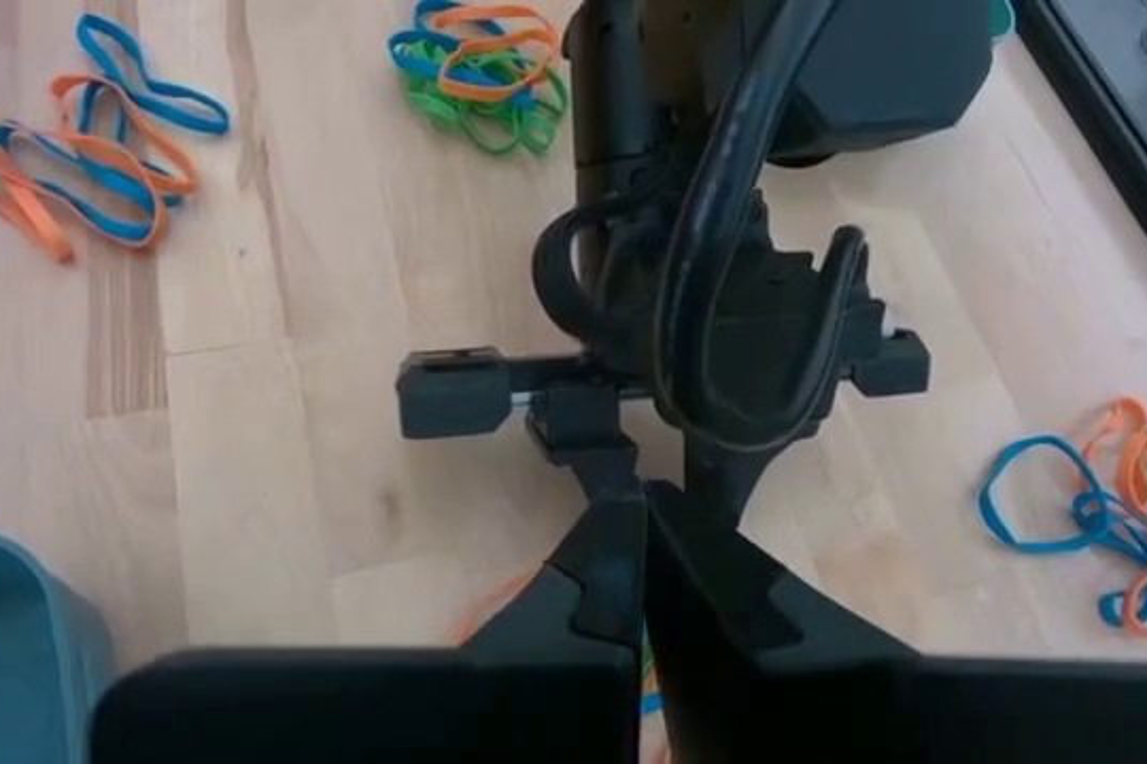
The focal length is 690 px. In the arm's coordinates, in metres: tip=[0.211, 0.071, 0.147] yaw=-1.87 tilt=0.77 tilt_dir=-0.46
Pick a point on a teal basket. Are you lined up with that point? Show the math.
Teal basket: pixel (7, 646)
Going straight down, the gripper lands at: (545, 603)
Error right in the picture ≈ -0.171 m
Error up in the picture ≈ -0.018 m
Picture right, in the arm's axes = (cos(yaw), sin(yaw)) = (cos(-1.87), sin(-1.87)) = (-0.295, -0.956)
Picture up, in the arm's axes = (-sin(yaw), cos(yaw)) = (0.956, -0.295)
Move = error right * picture right + error up * picture up = -0.171 * (-0.295, -0.956) + (-0.018) * (0.956, -0.295) = (0.033, 0.169) m
Target = tip + move = (0.211, 0.071) + (0.033, 0.169) = (0.244, 0.240) m
Distance to move = sqrt(0.033^2 + 0.169^2) = 0.172 m
Lined up (within 0.02 m)? 0.172 >= 0.02, so no
